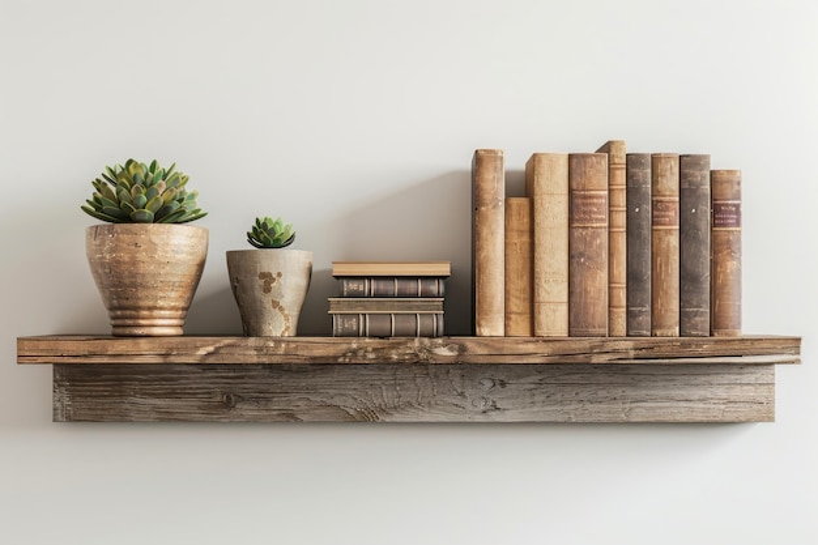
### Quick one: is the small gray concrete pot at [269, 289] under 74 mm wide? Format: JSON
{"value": false}

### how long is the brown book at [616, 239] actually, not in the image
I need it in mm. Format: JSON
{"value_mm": 247}

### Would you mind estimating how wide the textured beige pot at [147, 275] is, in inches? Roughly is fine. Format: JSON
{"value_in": 6}

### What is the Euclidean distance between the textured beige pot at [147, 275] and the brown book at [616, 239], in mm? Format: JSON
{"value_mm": 589}

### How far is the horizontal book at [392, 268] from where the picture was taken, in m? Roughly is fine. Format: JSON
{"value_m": 1.58}

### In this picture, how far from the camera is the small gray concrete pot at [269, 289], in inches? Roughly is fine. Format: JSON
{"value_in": 62}

